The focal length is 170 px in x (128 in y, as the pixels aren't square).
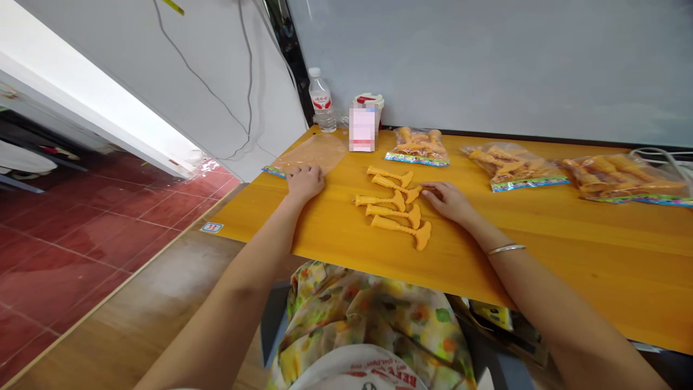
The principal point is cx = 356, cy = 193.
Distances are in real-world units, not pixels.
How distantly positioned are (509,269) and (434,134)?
47.9 cm

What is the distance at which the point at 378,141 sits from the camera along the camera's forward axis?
56.3 centimetres

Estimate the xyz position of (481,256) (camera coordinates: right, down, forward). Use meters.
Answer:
(0.223, 0.149, 0.305)

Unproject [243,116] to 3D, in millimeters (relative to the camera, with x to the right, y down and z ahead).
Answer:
(-453, -404, 680)

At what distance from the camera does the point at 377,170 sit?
438 millimetres

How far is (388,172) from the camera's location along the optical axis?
443mm

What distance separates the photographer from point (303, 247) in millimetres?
335

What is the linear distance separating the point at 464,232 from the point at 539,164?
0.983 feet

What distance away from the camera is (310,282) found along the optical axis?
20.71 inches

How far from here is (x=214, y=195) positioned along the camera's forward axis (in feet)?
5.293

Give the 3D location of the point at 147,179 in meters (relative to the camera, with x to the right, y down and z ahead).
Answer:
(-2.111, -0.191, 1.730)

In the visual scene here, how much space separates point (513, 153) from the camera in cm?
43.0

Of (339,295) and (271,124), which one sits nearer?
(339,295)

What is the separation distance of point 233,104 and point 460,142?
796 mm

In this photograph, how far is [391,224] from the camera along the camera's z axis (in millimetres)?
328

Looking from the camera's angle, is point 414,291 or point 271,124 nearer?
point 414,291

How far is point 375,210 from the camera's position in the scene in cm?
35.4

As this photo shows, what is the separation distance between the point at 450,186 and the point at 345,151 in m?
0.329

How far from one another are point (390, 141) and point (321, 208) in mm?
369

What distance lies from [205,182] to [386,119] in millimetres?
2008
